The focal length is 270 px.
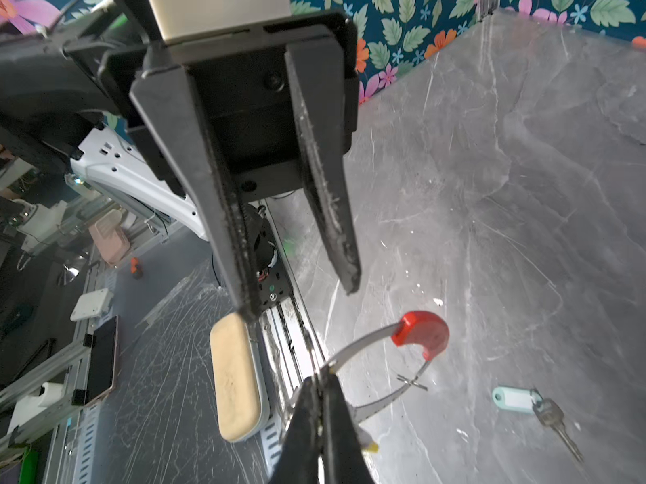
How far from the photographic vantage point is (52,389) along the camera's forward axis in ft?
1.986

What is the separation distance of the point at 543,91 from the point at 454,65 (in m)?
0.204

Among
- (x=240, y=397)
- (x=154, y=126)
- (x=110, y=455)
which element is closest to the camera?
(x=154, y=126)

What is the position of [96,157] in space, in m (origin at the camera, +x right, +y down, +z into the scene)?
(-0.287, -0.101, 0.338)

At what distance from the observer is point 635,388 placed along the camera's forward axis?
11.38 inches

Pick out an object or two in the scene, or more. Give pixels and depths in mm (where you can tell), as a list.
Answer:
- keyring (548,413)
- pale tag (517,398): 321 mm

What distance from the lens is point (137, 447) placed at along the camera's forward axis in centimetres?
47.5

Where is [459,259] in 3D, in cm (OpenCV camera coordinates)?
(20.6, 2.5, 41.7)

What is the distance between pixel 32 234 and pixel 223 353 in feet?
3.419

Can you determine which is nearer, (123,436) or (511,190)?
(511,190)

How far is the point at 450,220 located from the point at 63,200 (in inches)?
52.58

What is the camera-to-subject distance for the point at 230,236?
0.245 feet

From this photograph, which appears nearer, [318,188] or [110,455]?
[318,188]

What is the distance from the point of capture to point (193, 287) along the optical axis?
59.6 cm

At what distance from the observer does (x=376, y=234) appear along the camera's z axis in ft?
1.618

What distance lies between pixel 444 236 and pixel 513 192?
0.410ft

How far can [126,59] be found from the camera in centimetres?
10.0

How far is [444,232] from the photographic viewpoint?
44.5cm
